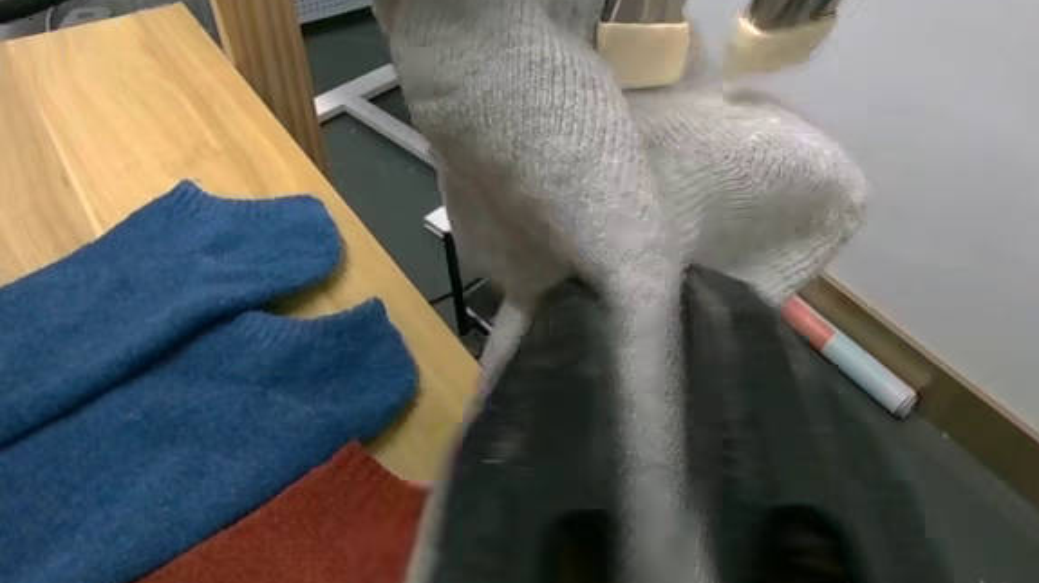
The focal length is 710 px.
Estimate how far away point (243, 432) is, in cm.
24.7
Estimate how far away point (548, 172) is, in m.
0.094
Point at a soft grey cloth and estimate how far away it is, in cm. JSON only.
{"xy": [568, 175], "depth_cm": 9.3}
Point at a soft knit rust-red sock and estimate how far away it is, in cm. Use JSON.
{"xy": [302, 576], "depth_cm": 21.8}
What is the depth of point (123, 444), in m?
0.238
